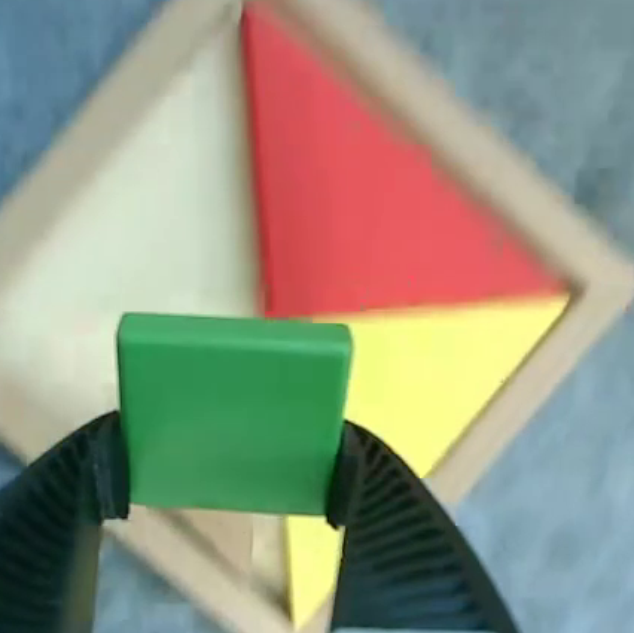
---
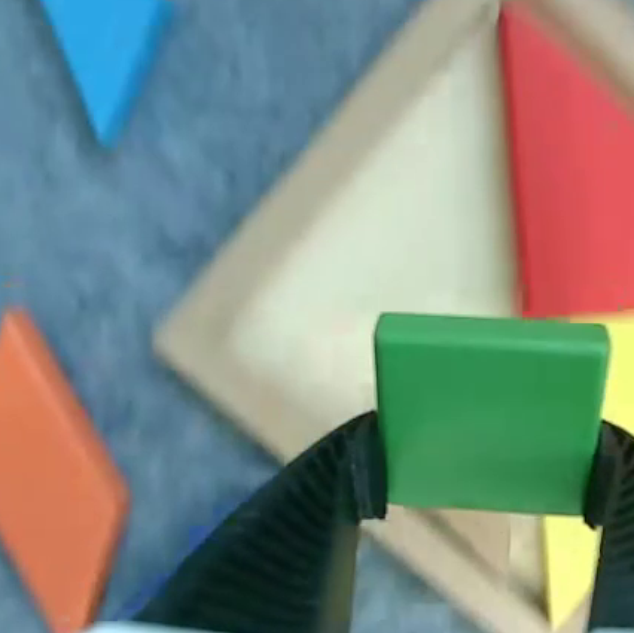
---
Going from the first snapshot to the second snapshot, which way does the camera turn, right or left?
left
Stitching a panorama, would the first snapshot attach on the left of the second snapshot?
no
